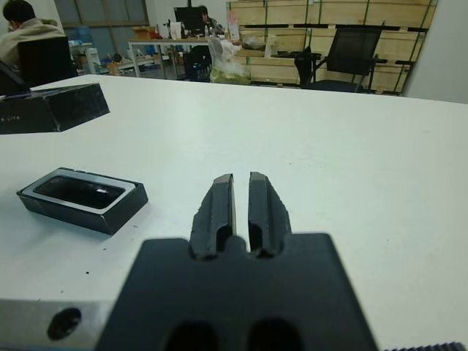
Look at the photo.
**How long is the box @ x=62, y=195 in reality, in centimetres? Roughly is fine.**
11

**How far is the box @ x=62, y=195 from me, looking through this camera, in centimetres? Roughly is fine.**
19

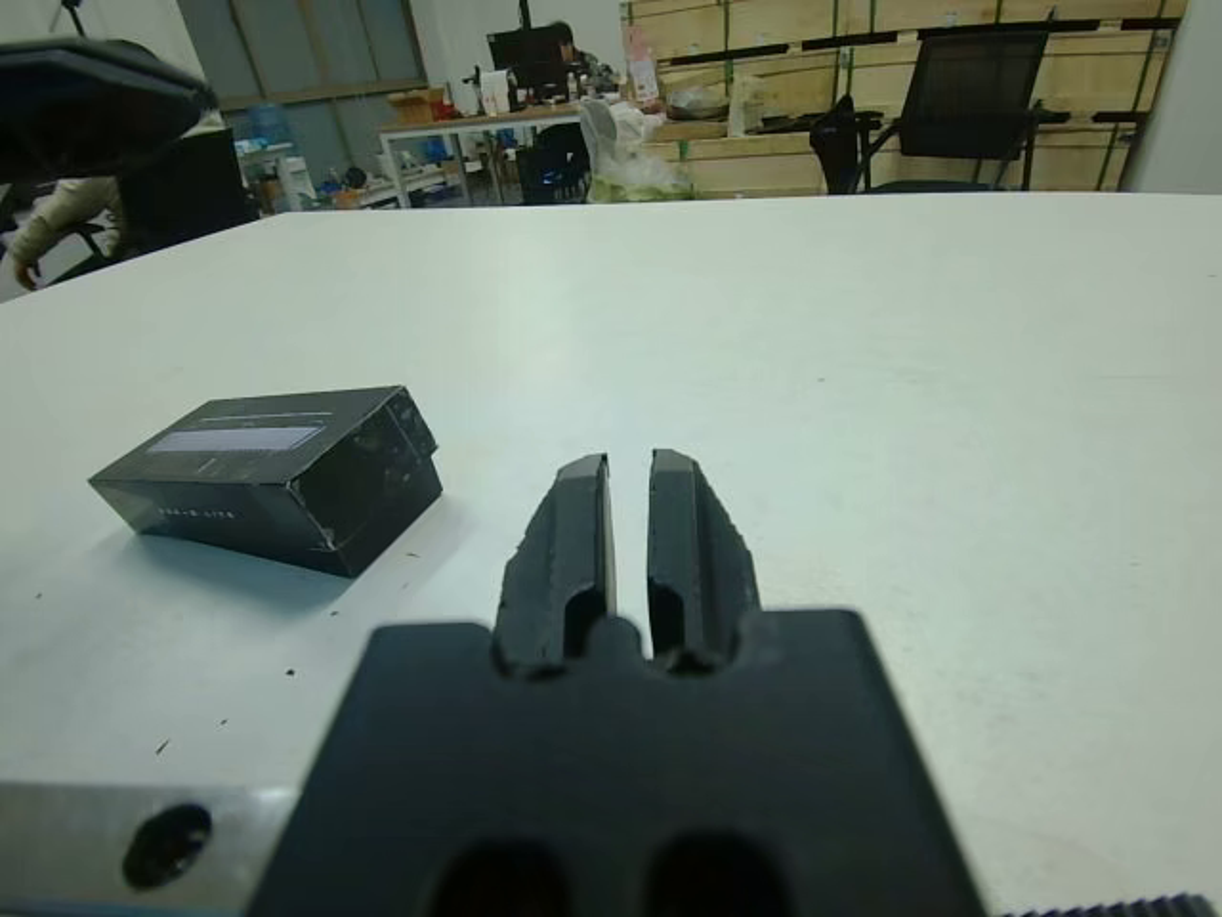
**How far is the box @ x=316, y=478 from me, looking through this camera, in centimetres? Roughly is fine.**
17

